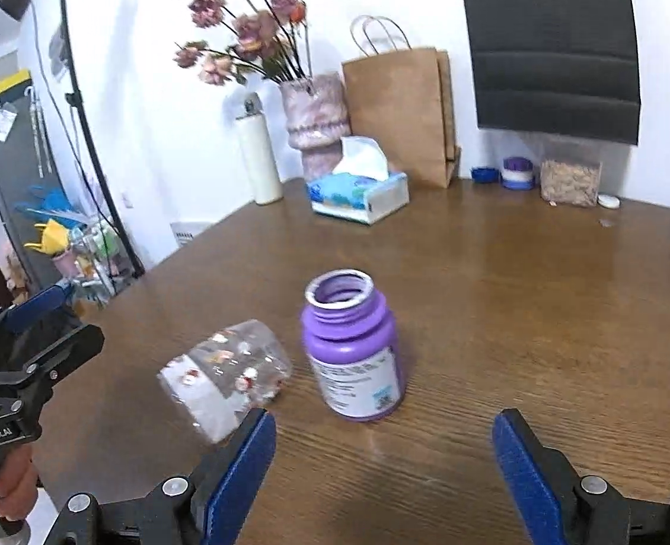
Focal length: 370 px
I need to know: is the spot at [475, 259] nearer the camera than the spot at [112, 311] is? Reply YES or NO.

YES

Looking at this photo, what's the depth of the spot at [142, 169] (m)?

1.348 m

Find which of the spot at [360, 405] and the spot at [565, 76] lies farther from the camera.

The spot at [565, 76]

Quick one: the spot at [618, 155] or the spot at [411, 469], which is farther out from the camera?

The spot at [618, 155]

What is the direct line distance between the spot at [565, 76] and the spot at [411, 469] (m)?

0.510 m

Could you work out the distance between the spot at [475, 259] and the spot at [142, 169] (m)?

1.430 m

Distance between the spot at [618, 155] and the spot at [360, 405] please
In m, please.

0.613 m

